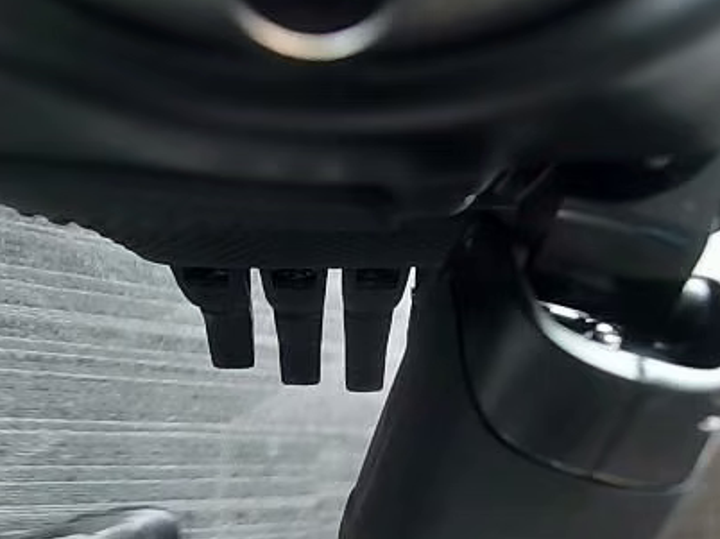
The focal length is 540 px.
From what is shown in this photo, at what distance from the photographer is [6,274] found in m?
0.538

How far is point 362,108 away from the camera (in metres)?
0.057

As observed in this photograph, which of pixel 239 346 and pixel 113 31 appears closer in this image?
pixel 113 31

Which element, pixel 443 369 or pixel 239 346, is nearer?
pixel 443 369

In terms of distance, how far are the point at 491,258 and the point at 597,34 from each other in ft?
0.096

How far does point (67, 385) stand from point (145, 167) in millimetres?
572

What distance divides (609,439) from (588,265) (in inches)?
0.90

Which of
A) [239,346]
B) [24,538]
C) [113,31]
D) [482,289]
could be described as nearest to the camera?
[113,31]

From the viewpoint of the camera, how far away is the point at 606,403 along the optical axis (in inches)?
2.65

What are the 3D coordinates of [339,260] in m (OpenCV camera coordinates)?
(-0.003, -0.001, 0.088)

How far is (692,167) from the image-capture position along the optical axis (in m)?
0.065

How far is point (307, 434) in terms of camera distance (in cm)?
65.9

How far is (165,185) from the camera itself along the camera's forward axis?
0.064 m

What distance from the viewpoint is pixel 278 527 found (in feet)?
2.047

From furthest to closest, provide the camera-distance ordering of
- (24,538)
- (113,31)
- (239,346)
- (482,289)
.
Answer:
1. (24,538)
2. (239,346)
3. (482,289)
4. (113,31)

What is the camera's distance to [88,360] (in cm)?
55.8

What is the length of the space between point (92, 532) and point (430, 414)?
0.592 metres

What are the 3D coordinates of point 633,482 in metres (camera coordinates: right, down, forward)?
(0.037, 0.029, 0.071)

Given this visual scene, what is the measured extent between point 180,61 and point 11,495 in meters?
0.607

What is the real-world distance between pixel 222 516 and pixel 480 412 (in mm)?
610

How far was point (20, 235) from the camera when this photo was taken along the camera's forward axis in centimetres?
54.9

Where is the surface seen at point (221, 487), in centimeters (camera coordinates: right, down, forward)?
(-16.1, 25.1, 60.0)

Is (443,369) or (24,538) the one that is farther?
(24,538)
